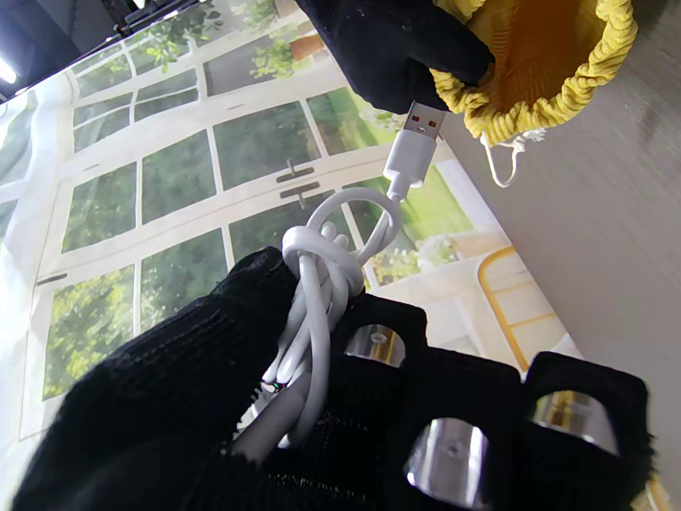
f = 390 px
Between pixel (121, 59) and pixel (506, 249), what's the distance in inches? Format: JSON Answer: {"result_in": 38.6}
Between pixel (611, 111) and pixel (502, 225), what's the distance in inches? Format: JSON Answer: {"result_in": 11.4}
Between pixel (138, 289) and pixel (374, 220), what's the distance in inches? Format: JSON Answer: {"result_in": 15.1}
